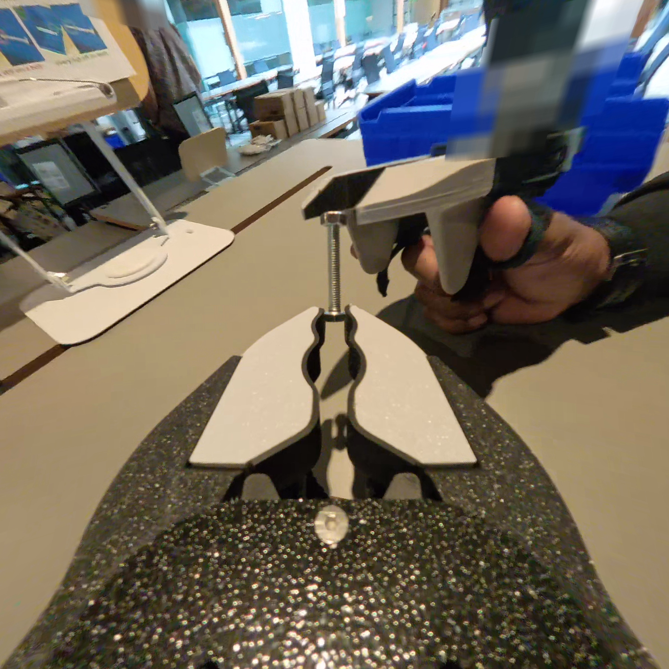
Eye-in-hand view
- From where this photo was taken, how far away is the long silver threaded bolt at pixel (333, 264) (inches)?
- 4.7 inches.
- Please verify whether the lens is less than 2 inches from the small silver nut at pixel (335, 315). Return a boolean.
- False
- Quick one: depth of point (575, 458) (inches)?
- 6.0 inches.
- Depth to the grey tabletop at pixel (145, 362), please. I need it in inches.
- 9.7 inches.
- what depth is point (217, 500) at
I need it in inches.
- 2.2 inches.
